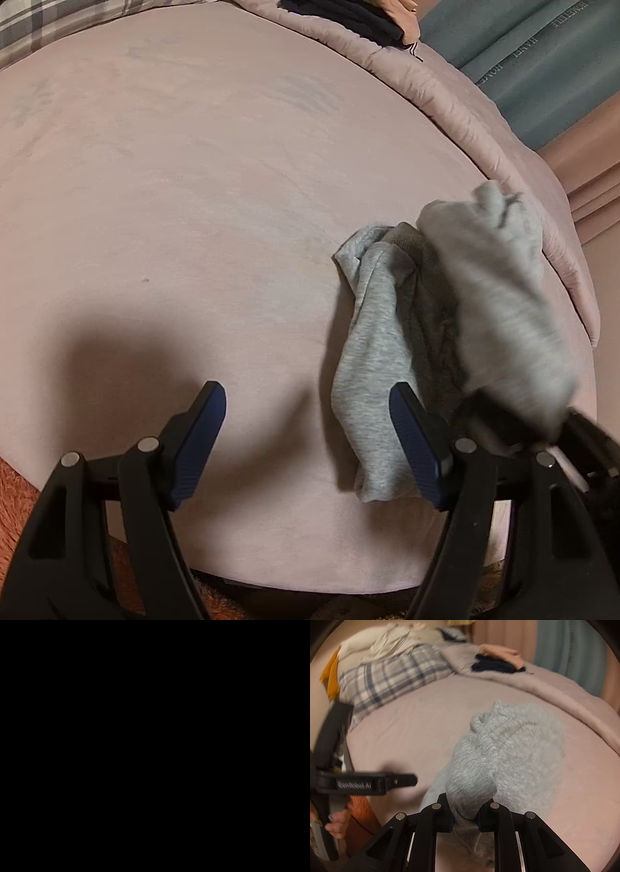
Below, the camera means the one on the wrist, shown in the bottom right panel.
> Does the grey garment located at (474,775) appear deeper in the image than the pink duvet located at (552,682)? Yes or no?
No.
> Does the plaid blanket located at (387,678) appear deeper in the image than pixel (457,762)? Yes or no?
Yes.
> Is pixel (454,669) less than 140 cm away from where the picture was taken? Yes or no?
Yes.
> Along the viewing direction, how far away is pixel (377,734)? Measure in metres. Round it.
0.29
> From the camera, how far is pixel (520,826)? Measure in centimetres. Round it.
6
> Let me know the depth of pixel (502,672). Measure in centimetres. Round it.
47
